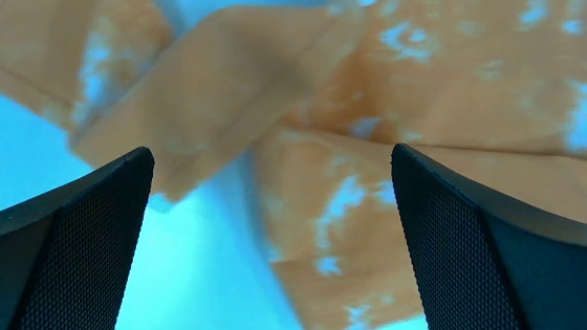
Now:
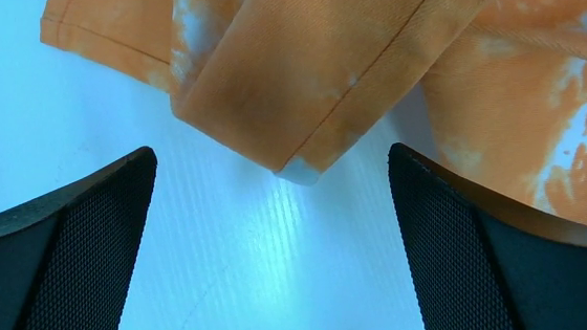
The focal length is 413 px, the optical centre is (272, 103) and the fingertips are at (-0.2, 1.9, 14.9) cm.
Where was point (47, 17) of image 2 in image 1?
out of view
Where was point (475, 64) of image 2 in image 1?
[282, 144]
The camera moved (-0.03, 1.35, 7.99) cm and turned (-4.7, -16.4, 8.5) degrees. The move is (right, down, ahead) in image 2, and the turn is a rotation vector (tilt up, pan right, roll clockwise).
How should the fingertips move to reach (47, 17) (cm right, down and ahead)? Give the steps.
In image 1: out of view, so can't triangulate
Depth by eye ~ 25.3 cm
Right of the camera = (x - centre x) * depth / focal length = (47 - 272) * 25.3 / 413 = -13.8 cm
Down from the camera = (y - centre y) * depth / focal length = (17 - 103) * 25.3 / 413 = -5.3 cm
From the fingertips = (right, down, depth) - fingertips = (-13.8, -5.3, 25.3) - (-0.2, 1.9, 14.9) = (-13.6, -7.2, 10.4) cm
Between the fingers? no
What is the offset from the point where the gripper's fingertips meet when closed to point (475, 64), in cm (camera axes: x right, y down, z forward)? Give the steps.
In image 1: (282, 144)
Lens distortion: small
Without the rotation = (282, 144) rotated by (4.7, 16.4, -8.5) degrees = (408, 100)
Shift in x = 408 - 475 = -67 px
Pixels from centre = 408 - 272 = 136 px
Depth = (focal length * move right - pixels from centre * move ahead) / shift = (413 * (-0.03) - 136 * 7.99) / (-67) = (-12.39 - 1086.64) / (-67) = -1099.03 / (-67) = 16.4 cm
Right of the camera = (x - centre x) * depth / focal length = (475 - 272) * 16.4 / 413 = 8.1 cm
Down from the camera = (y - centre y) * depth / focal length = (64 - 103) * 16.4 / 413 = -1.5 cm
From the fingertips = (right, down, depth) - fingertips = (8.1, -1.5, 16.4) - (-0.2, 1.9, 14.9) = (8.3, -3.4, 1.5) cm
Between the fingers? no
